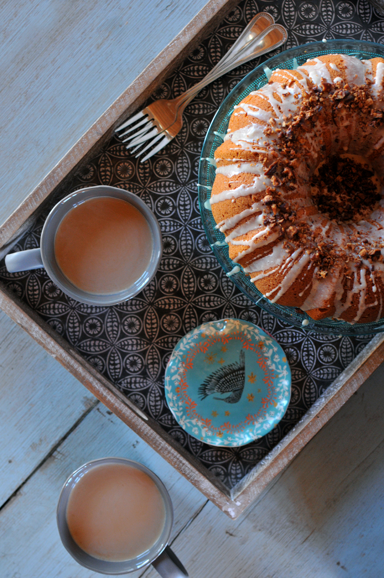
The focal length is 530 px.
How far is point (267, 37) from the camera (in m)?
0.466
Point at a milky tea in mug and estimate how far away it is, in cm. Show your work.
Pixel: (96, 246)
Endpoints: (5, 262), (160, 235)
Size in the image = sqrt((160 - 5)**2 + (262 - 235)**2) = 157 px
True size ~ 13.5 cm
Distance from the camera = focal length * true size / size in the image = 530 * 13.5 / 157 = 45.6 cm
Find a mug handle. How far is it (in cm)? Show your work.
Pixel: (24, 261)
Endpoints: (5, 264), (41, 258)
Size in the image = sqrt((41 - 5)**2 + (264 - 258)**2) = 36 px
True size ~ 3.0 cm
Distance from the camera = focal length * true size / size in the image = 530 * 3.0 / 36 = 44.2 cm
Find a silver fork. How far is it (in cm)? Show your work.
Pixel: (173, 109)
Endpoints: (127, 147), (280, 25)
Size in the image = sqrt((280 - 127)**2 + (147 - 25)**2) = 196 px
True size ~ 17.1 cm
Distance from the camera = focal length * true size / size in the image = 530 * 17.1 / 196 = 46.2 cm
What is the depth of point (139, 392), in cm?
48.3
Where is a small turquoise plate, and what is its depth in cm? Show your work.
Pixel: (228, 382)
Endpoints: (221, 445), (235, 319)
Size in the image = sqrt((235 - 221)**2 + (445 - 319)**2) = 127 px
True size ~ 11.4 cm
Distance from the camera = focal length * true size / size in the image = 530 * 11.4 / 127 = 47.6 cm
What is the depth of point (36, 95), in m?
0.510
